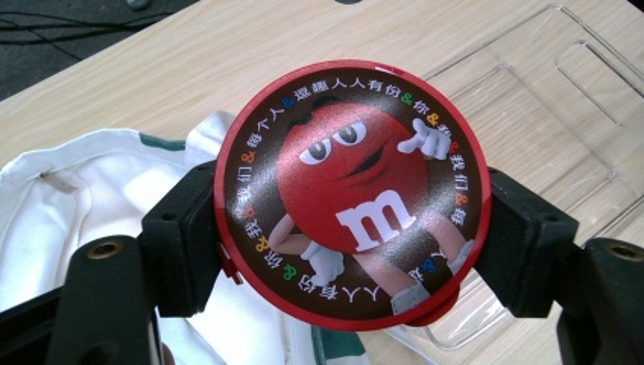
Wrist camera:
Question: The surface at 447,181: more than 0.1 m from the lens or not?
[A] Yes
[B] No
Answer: B

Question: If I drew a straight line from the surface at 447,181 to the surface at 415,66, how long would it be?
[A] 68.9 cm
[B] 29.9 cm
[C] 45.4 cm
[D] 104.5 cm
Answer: B

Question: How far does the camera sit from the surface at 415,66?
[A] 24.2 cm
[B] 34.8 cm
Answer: B

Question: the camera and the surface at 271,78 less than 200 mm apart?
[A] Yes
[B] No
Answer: B

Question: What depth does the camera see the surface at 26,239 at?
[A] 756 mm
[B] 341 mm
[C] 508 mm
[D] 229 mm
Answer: D

